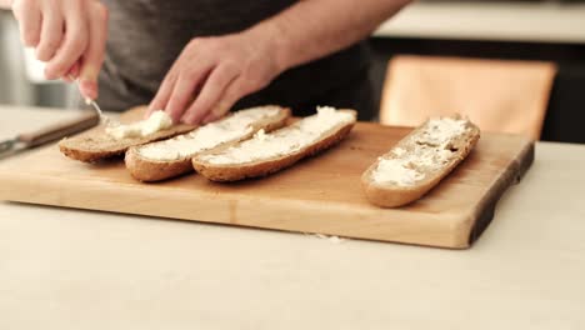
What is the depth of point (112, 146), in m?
1.484
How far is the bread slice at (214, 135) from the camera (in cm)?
148.5
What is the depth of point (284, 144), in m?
1.454
